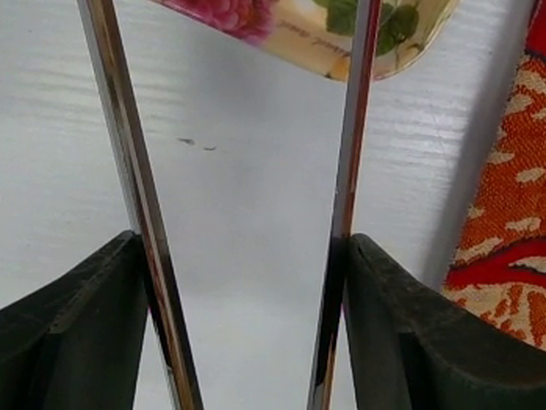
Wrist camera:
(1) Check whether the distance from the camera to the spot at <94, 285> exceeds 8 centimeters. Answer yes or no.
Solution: Yes
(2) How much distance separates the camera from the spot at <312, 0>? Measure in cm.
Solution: 17.5 centimeters
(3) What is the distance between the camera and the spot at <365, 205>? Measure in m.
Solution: 0.208 meters
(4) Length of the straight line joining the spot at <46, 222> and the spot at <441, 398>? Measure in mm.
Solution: 180 millimeters
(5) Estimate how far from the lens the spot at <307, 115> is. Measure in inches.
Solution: 7.6 inches
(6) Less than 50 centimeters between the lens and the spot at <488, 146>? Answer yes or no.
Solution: Yes
